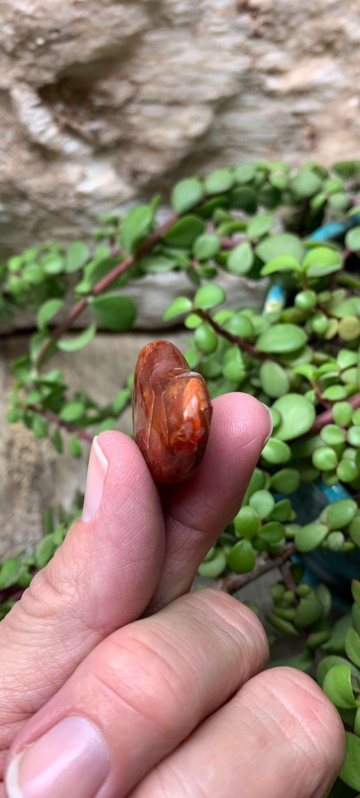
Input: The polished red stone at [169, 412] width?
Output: 0.5 in
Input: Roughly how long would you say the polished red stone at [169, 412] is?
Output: 1.0 in
